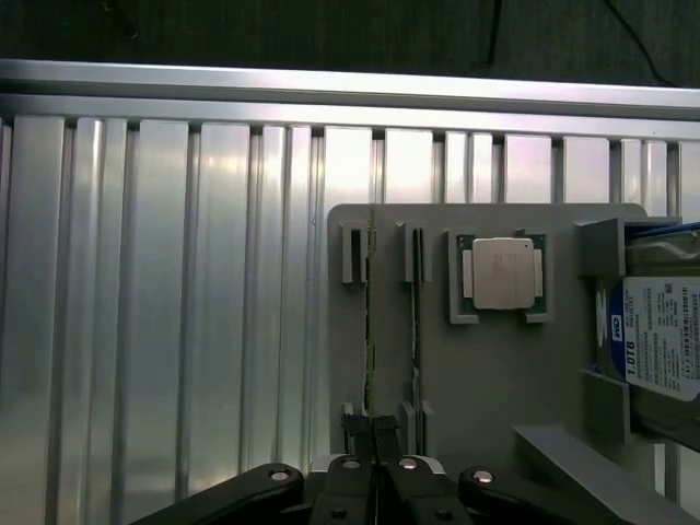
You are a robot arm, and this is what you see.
Estimate the square silver processor chip's real width, not how big it looks in the image. Answer in cm. Format: JSON
Answer:
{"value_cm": 4.2}
Not the pixel distance, the real one: how far is the square silver processor chip at <504, 272> from the grey holder block at <606, 394>? Answer in cm. Format: JSON
Answer:
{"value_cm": 9.1}
I'd like the distance from the camera to the grey holder block at <606, 394>. Answer in cm. Format: JSON
Answer:
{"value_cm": 24.9}
